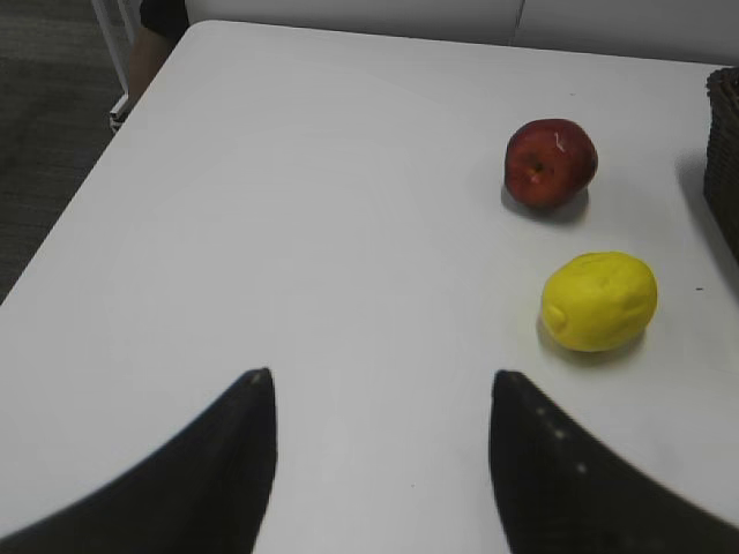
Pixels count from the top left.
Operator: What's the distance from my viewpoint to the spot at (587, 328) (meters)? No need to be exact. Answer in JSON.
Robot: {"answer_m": 0.34}
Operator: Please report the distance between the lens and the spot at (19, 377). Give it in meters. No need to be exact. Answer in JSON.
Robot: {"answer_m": 0.36}
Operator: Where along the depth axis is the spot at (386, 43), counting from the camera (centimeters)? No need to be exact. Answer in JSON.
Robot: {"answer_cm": 60}
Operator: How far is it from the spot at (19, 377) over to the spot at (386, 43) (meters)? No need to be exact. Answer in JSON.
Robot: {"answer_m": 0.45}
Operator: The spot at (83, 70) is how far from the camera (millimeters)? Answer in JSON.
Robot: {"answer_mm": 1821}
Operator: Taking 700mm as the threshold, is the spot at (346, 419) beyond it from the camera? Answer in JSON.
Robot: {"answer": false}
